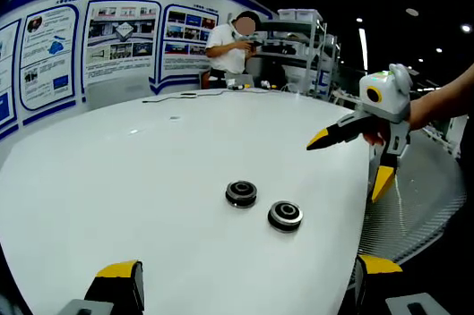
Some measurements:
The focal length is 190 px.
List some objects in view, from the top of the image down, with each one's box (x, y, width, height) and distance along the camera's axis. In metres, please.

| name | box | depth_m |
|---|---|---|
| information poster | [161, 5, 57, 74] | 1.904 |
| metal storage shelf | [256, 20, 82, 78] | 2.384 |
| black metal round bearing | [225, 181, 32, 27] | 0.254 |
| black metal round bearing | [268, 200, 35, 33] | 0.222 |

